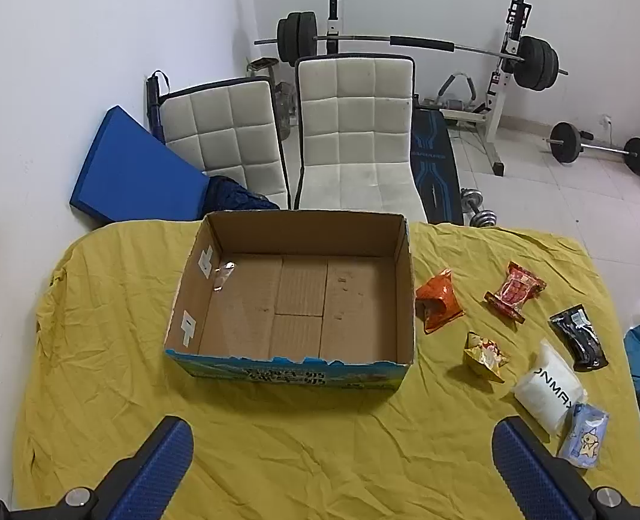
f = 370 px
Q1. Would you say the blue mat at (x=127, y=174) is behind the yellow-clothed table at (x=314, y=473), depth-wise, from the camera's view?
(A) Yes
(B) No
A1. A

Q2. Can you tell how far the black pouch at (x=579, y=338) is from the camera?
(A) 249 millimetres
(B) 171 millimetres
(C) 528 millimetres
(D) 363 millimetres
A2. C

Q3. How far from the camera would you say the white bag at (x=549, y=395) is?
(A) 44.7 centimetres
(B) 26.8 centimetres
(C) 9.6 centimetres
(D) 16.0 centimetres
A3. A

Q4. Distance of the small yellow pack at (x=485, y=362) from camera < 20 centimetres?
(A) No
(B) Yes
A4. A

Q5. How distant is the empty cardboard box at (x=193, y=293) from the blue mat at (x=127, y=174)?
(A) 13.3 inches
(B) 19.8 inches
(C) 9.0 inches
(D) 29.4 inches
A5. B

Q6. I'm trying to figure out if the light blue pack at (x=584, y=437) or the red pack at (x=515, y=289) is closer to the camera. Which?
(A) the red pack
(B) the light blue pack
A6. B

